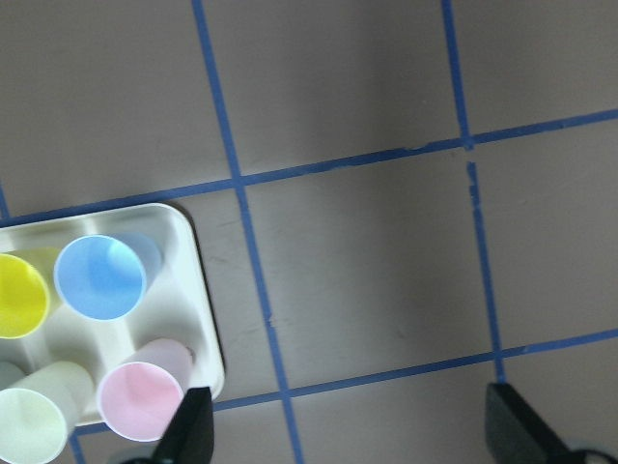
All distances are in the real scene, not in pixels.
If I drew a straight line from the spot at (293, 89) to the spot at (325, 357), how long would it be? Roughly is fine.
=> 29 centimetres
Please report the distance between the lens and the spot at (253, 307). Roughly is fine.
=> 48 centimetres
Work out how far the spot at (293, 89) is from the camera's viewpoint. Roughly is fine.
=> 45 centimetres
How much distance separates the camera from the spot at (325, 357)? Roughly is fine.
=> 50 centimetres
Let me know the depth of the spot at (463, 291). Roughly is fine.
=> 49 centimetres
